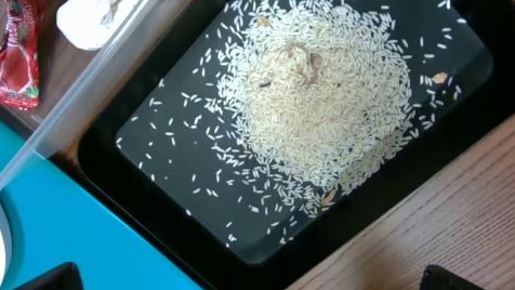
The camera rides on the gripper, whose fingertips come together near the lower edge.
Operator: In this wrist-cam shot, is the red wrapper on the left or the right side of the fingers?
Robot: left
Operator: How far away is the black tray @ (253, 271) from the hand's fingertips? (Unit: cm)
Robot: Close to 22.4 cm.
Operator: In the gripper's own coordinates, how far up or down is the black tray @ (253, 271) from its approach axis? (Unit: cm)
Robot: It's 15.0 cm down.
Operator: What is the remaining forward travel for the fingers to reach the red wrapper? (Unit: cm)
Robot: 19.4 cm.
